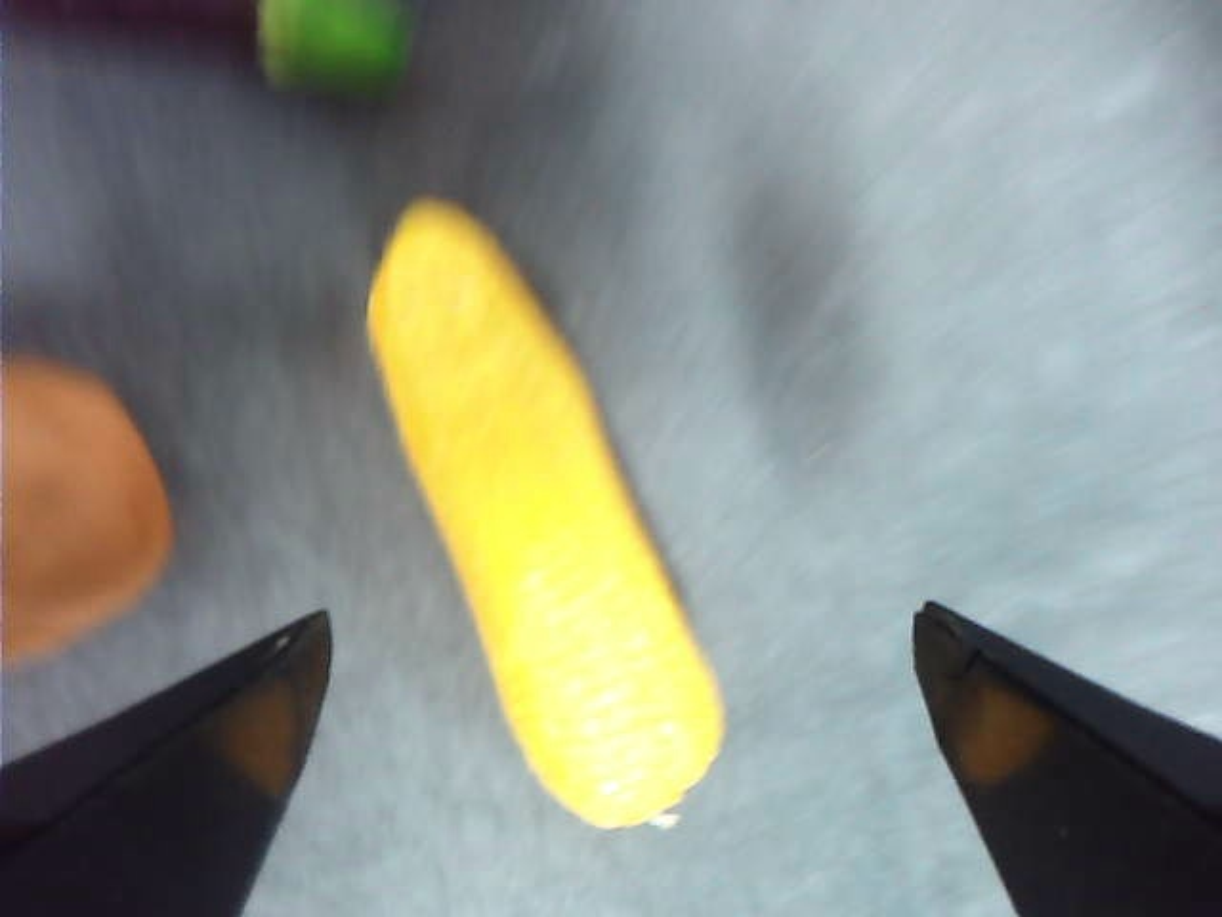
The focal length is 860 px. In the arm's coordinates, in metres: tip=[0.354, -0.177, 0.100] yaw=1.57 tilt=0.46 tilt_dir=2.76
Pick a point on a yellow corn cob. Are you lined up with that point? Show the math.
Yellow corn cob: pixel (545, 516)
Going straight down, the gripper lands at: (590, 610)
Error right in the picture ~ -0.009 m
Error up in the picture ~ 0.018 m
Picture right, in the arm's axes = (cos(yaw), sin(yaw)) = (cos(1.57), sin(1.57)) = (0.001, 1.000)
Picture up, in the arm's axes = (-sin(yaw), cos(yaw)) = (-1.000, 0.001)
Move = error right * picture right + error up * picture up = -0.009 * (0.001, 1.000) + 0.018 * (-1.000, 0.001) = (-0.018, -0.009) m
Target = tip + move = (0.354, -0.177) + (-0.018, -0.009) = (0.336, -0.186) m
Distance to move = sqrt((-0.018)**2 + (-0.009)**2) = 0.02012 m
Lined up (within 0.02 m)? 0.02012 >= 0.02, so no
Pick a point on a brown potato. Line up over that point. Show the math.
Brown potato: pixel (67, 501)
Going straight down, the gripper lands at: (590, 610)
Error right in the picture ~ -0.090 m
Error up in the picture ~ 0.021 m
Picture right, in the arm's axes = (cos(yaw), sin(yaw)) = (cos(1.57), sin(1.57)) = (0.001, 1.000)
Picture up, in the arm's axes = (-sin(yaw), cos(yaw)) = (-1.000, 0.001)
Move = error right * picture right + error up * picture up = -0.090 * (0.001, 1.000) + 0.021 * (-1.000, 0.001) = (-0.021, -0.090) m
Target = tip + move = (0.354, -0.177) + (-0.021, -0.090) = (0.333, -0.267) m
Distance to move = sqrt((-0.021)**2 + (-0.090)**2) = 0.092 m
Lined up before the move (within 0.02 m)? 0.092 >= 0.02, so no
